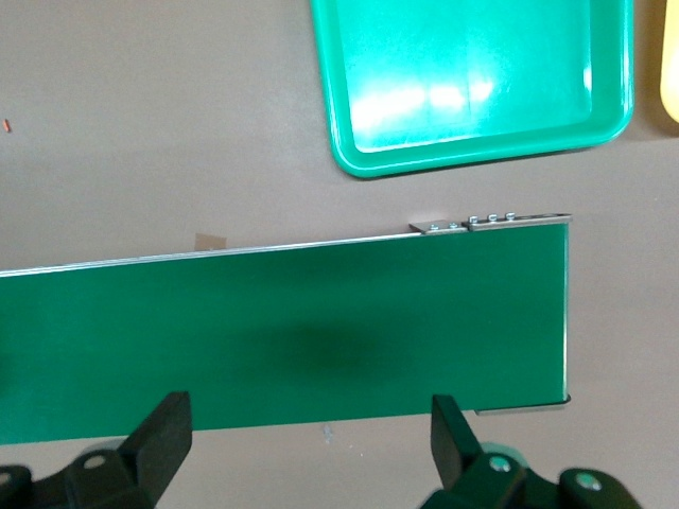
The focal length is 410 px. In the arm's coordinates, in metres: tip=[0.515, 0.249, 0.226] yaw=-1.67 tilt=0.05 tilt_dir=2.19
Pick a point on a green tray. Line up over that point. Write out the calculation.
Green tray: pixel (435, 84)
Going straight down, the gripper lands at: (334, 302)
Offset right in the picture ≈ 0.089 m
Offset up in the picture ≈ 0.178 m
Picture right, in the arm's axes = (cos(yaw), sin(yaw)) = (cos(-1.67), sin(-1.67)) = (-0.099, -0.995)
Picture up, in the arm's axes = (-sin(yaw), cos(yaw)) = (0.995, -0.099)
Move = offset right × picture right + offset up × picture up = 0.089 × (-0.099, -0.995) + 0.178 × (0.995, -0.099) = (0.168, -0.106) m
New position = tip + move = (0.515, 0.249) + (0.168, -0.106) = (0.683, 0.143) m
Length of the move = √(0.168² + (-0.106)²) = 0.199 m
Lined up already (within 0.02 m)? 0.199 ≥ 0.02, so no
